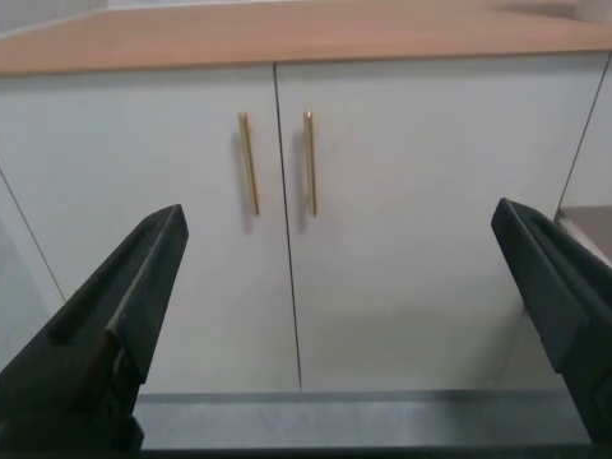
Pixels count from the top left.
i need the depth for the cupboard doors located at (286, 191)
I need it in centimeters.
58.2 cm
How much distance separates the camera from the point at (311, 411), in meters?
0.952 m
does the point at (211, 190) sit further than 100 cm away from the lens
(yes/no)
no
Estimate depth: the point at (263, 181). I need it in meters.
0.572 m
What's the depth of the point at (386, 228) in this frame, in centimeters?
62.1 cm
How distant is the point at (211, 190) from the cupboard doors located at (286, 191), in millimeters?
105 mm
